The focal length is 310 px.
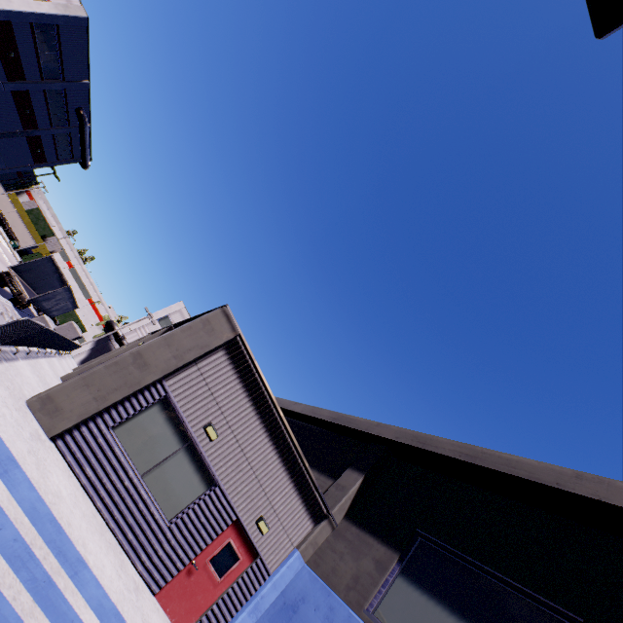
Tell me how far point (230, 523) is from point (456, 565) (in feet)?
20.6

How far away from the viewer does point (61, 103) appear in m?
35.3

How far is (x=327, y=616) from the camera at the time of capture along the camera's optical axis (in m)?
8.30

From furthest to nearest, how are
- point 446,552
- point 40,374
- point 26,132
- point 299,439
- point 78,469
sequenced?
point 26,132
point 299,439
point 40,374
point 446,552
point 78,469

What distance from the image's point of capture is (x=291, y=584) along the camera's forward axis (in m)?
9.56

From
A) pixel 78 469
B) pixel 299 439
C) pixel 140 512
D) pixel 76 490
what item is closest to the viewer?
pixel 76 490

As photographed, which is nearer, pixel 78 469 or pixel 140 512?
pixel 78 469

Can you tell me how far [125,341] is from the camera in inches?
1529

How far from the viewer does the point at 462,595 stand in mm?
7602

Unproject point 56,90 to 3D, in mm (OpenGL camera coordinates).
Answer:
(-27223, 23683, -33312)

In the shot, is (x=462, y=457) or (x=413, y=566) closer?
(x=413, y=566)

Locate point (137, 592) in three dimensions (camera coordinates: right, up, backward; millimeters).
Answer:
(-3804, -6149, -6820)

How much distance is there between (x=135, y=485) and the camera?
787 cm

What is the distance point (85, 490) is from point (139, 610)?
2.80m

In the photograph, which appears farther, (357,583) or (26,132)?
(26,132)

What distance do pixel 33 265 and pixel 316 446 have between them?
1048 inches

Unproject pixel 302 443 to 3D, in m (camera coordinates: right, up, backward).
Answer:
(-0.48, -6.82, -16.11)

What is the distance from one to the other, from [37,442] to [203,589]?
6151 millimetres

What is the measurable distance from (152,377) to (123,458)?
6.79ft

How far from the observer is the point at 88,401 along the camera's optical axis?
7.34 meters

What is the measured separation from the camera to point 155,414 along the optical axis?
8.40m

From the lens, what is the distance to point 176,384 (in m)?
8.66

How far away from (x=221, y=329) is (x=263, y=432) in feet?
11.7
